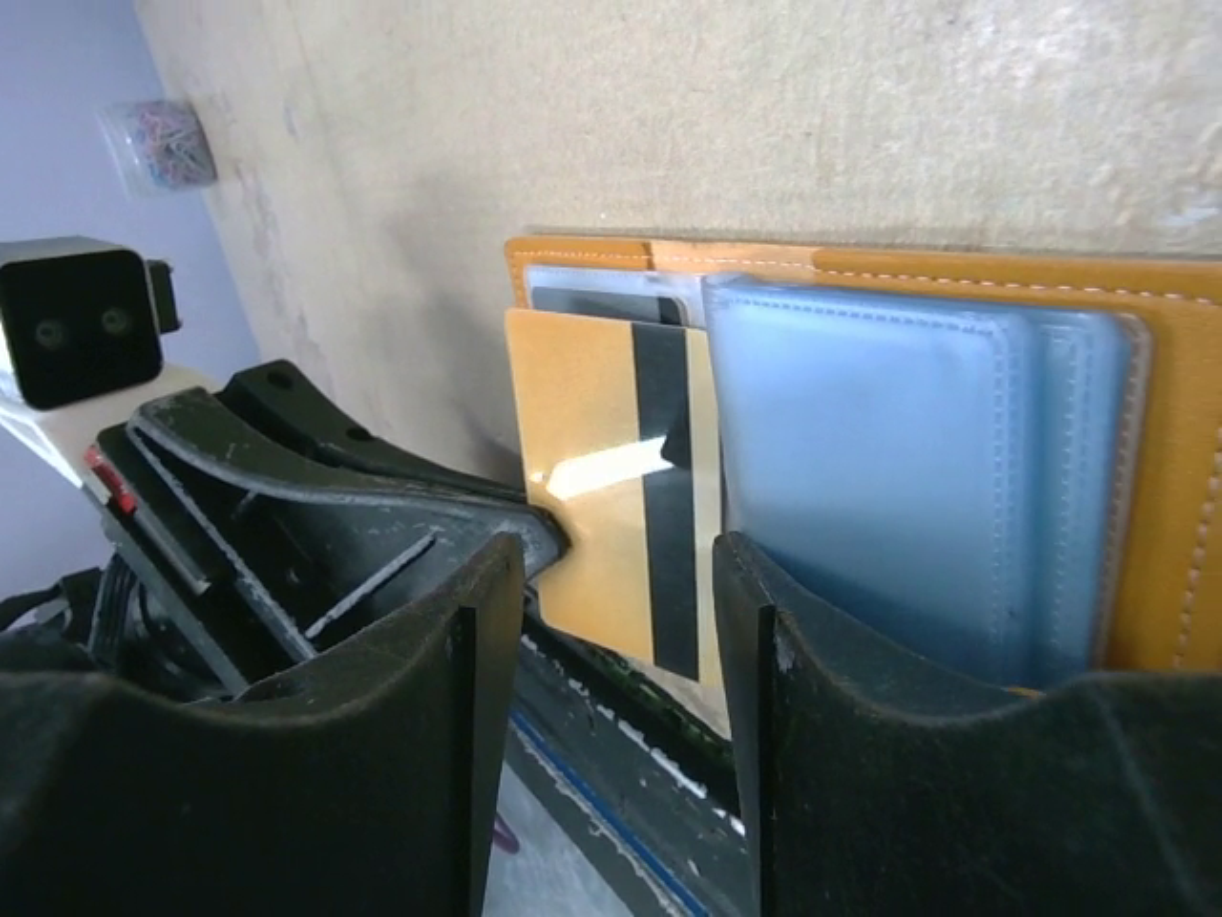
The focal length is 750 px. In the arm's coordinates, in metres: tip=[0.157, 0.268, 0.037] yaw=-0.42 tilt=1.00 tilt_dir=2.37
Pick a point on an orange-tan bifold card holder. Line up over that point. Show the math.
Orange-tan bifold card holder: pixel (1062, 377)
Going straight down, the gripper lands at: (682, 519)
Offset right in the image ≈ 0.063 m
Offset up in the image ≈ 0.059 m
Image right, in the arm's axes = (cos(yaw), sin(yaw)) = (cos(-0.42), sin(-0.42)) = (0.913, -0.408)
Image up, in the arm's axes = (-sin(yaw), cos(yaw)) = (0.408, 0.913)
Move = offset right × image right + offset up × image up = 0.063 × (0.913, -0.408) + 0.059 × (0.408, 0.913) = (0.082, 0.028) m
New position = tip + move = (0.157, 0.268) + (0.082, 0.028) = (0.239, 0.296) m
Distance to move = √(0.082² + 0.028²) = 0.087 m
Already lined up (within 0.02 m)? 0.087 ≥ 0.02, so no
